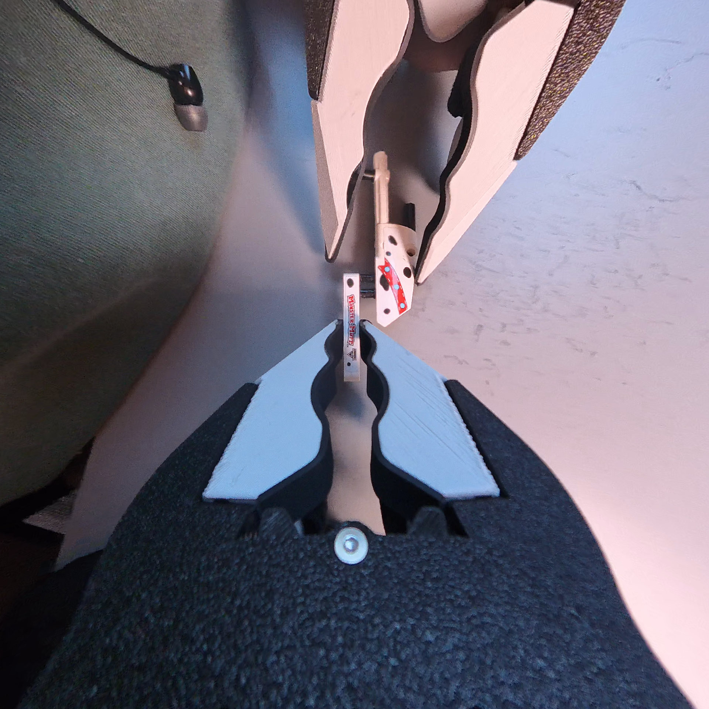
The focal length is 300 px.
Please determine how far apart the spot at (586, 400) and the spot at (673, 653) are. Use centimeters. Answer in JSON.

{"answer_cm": 13.1}

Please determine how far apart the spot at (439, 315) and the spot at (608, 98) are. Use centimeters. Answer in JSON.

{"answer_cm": 17.2}

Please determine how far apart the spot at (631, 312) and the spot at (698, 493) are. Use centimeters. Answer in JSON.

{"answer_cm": 10.2}

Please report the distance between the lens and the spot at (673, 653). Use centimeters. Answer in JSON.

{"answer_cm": 15.0}

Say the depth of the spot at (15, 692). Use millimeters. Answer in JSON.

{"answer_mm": 126}

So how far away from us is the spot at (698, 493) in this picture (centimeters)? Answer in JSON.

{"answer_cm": 15.9}

